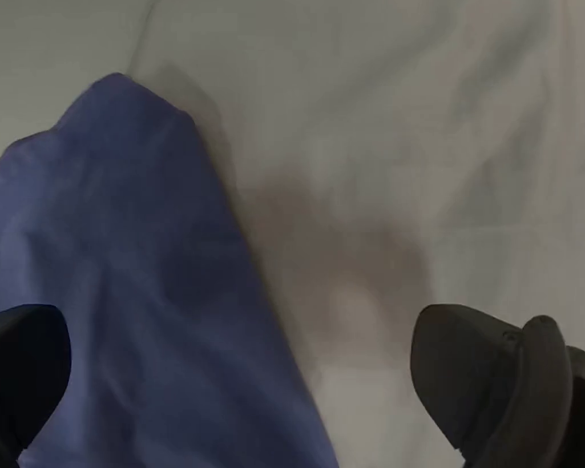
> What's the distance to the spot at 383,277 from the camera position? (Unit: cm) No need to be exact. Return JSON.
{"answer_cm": 11}
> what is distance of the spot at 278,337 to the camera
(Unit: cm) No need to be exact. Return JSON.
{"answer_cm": 11}
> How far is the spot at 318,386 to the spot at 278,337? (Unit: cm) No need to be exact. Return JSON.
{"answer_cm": 2}
